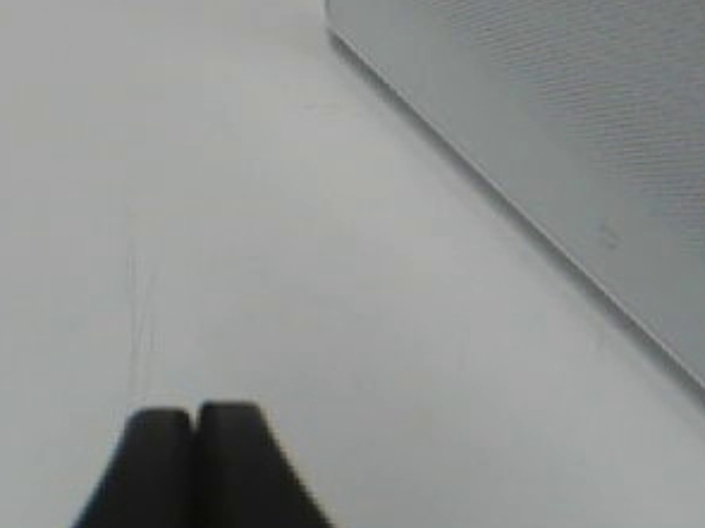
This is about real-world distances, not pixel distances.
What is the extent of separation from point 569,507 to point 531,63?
0.148 meters

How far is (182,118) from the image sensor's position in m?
0.502

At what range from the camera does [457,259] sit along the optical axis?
0.458m

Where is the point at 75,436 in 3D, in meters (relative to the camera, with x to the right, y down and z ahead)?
(-0.095, 0.059, 0.399)

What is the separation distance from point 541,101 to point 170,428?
0.330m

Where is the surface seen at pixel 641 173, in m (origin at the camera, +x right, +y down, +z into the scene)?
(0.092, -0.030, 0.394)

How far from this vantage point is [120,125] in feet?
1.633

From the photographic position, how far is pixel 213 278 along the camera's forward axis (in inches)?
17.58

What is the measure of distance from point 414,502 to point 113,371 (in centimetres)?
11.4

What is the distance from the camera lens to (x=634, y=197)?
40.4cm

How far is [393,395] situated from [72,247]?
0.138m

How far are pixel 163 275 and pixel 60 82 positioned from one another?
12.4 cm

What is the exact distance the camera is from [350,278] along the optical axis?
1.476 ft

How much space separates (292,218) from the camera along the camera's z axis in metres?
0.468

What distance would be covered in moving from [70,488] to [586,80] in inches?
8.50

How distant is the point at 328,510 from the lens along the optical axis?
15.26 inches

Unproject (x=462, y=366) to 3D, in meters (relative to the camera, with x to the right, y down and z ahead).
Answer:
(0.038, 0.036, 0.426)

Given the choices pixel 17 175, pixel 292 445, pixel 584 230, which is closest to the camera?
pixel 292 445

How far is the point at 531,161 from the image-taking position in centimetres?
44.5

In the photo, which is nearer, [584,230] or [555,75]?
[555,75]

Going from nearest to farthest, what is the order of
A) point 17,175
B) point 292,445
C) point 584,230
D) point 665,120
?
point 665,120
point 292,445
point 584,230
point 17,175

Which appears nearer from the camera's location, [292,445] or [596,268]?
[292,445]

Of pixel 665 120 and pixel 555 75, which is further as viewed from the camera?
pixel 555 75
